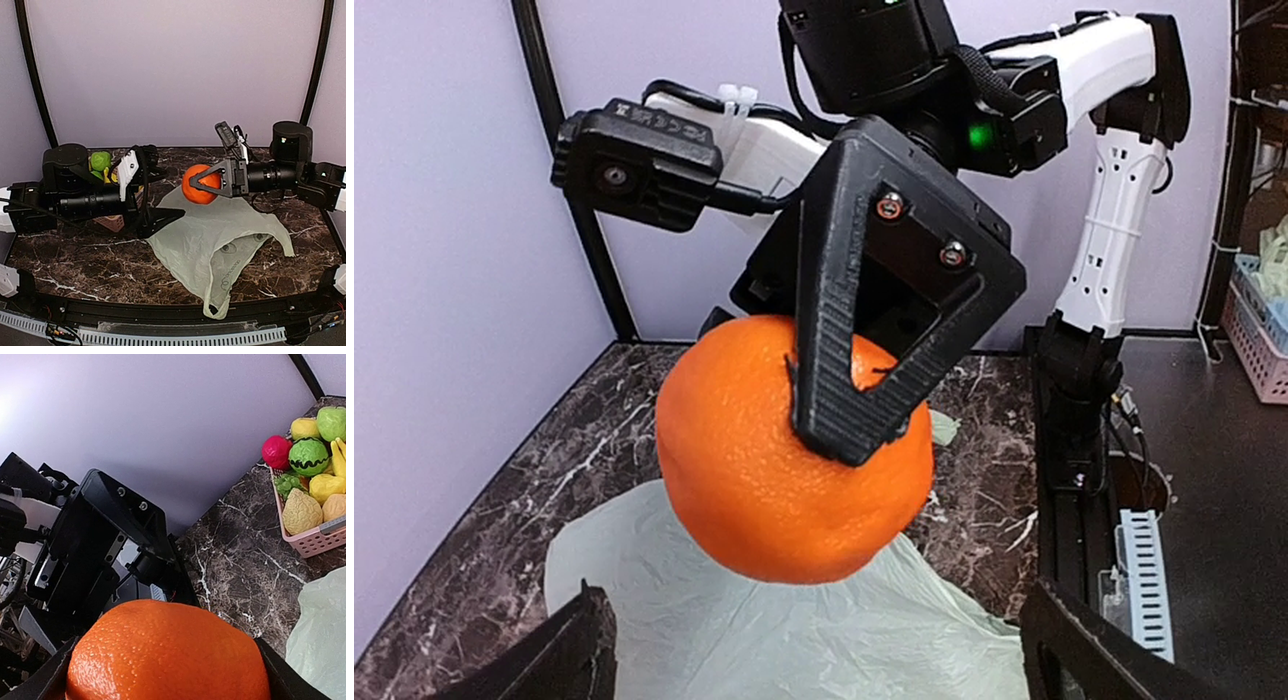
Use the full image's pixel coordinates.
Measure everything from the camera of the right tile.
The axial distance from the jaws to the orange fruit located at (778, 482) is 0.7 in.
